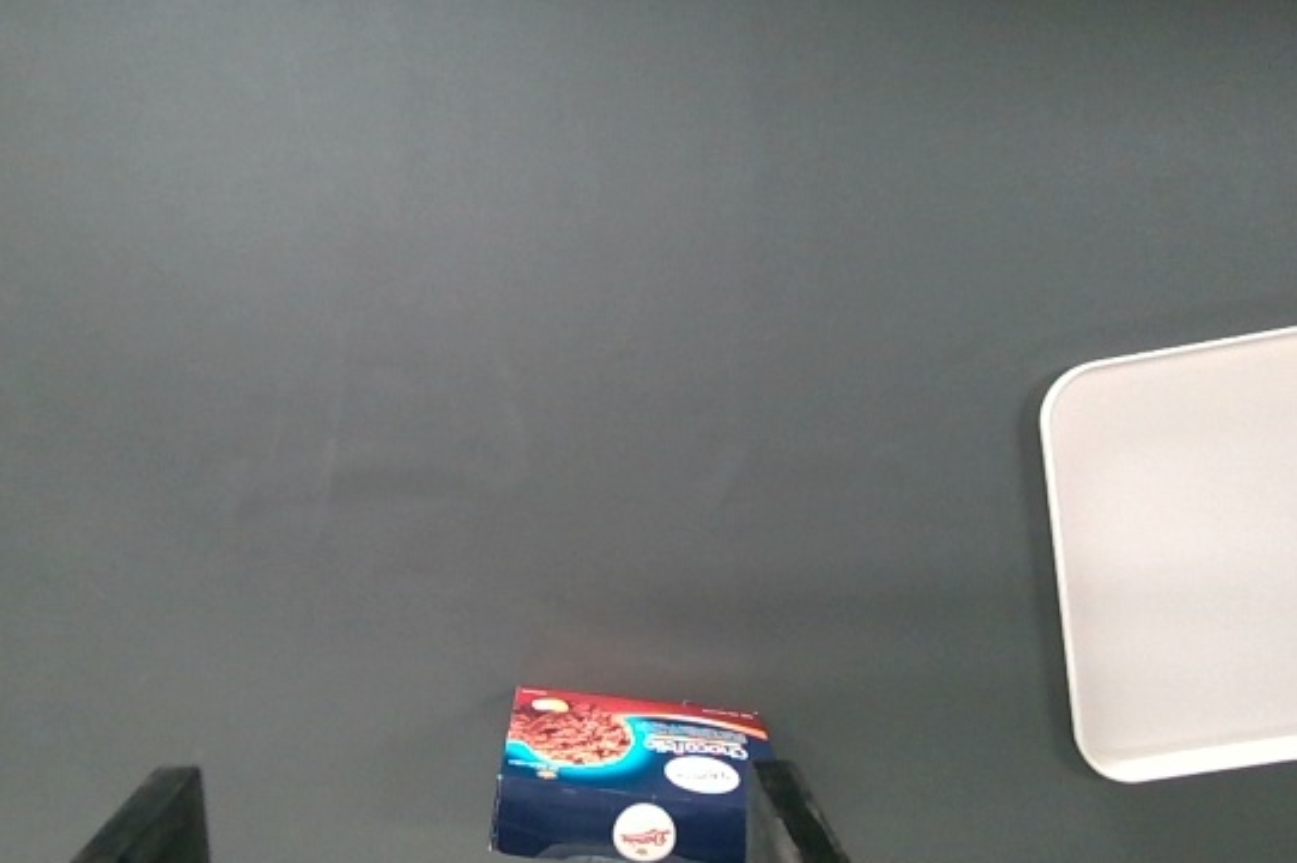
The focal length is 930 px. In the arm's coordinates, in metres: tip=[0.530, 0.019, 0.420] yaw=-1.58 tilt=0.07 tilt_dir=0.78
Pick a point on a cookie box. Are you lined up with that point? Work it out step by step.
Cookie box: at (629, 777)
Where the gripper would land: (547, 471)
Error right in the picture ≈ 0.046 m
Error up in the picture ≈ -0.153 m
Picture right, in the arm's axes = (cos(yaw), sin(yaw)) = (cos(-1.58), sin(-1.58)) = (-0.009, -1.000)
Picture up, in the arm's axes = (-sin(yaw), cos(yaw)) = (1.000, -0.009)
Move = error right × picture right + error up × picture up = 0.046 × (-0.009, -1.000) + (-0.153) × (1.000, -0.009) = (-0.153, -0.045) m
New position = tip + move = (0.530, 0.019) + (-0.153, -0.045) = (0.377, -0.026) m
Length of the move = √((-0.153)² + (-0.045)²) = 0.159 m
Lined up (within 0.02 m)? 0.159 ≥ 0.02, so no
